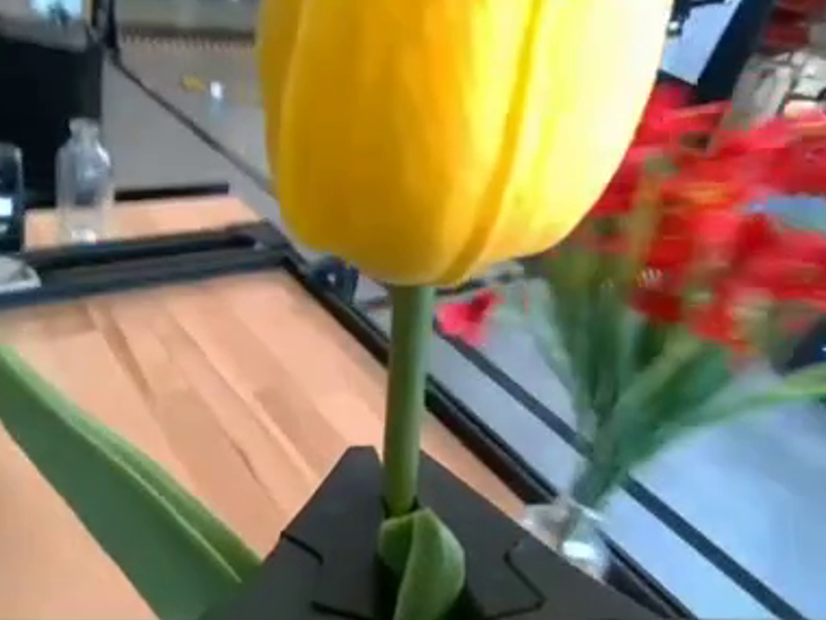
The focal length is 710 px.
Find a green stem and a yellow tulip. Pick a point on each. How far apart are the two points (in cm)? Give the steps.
Green stem: at (414, 299), depth: about 8.6 cm
Yellow tulip: at (457, 83), depth: about 7.1 cm
Difference in the image plane: about 2.1 cm
Depth difference = 8.6 - 7.1 = 1.5 cm
Straight-line distance = sqrt(difference in the image plane^2 + depth difference^2) = sqrt(2.1^2 + 1.5^2) = 2.6 cm
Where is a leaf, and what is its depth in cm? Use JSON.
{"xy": [90, 473], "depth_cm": 12.4}
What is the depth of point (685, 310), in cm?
31.9
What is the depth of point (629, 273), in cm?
33.3
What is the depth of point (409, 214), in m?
0.078
